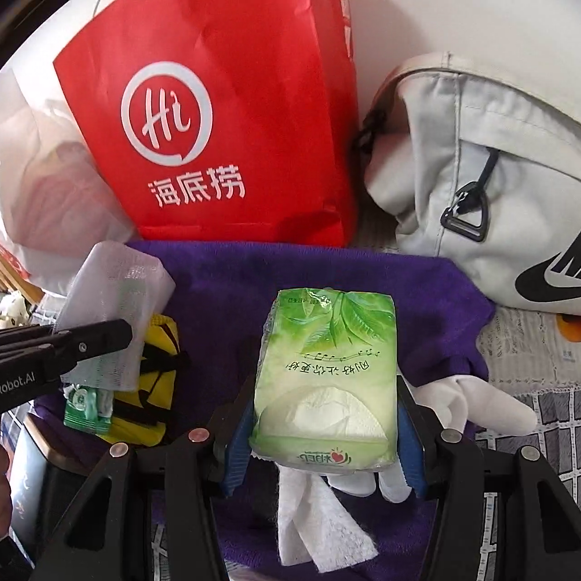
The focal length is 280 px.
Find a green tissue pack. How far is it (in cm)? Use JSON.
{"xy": [325, 377], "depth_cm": 10.4}
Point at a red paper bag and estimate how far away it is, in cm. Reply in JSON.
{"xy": [217, 116], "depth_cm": 13.7}
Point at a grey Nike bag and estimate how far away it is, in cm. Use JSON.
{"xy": [495, 175], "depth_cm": 13.8}
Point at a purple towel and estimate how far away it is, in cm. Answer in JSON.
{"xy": [227, 284], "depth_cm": 23.2}
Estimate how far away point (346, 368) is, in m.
0.105
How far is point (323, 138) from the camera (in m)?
0.150
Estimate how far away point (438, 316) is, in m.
0.172
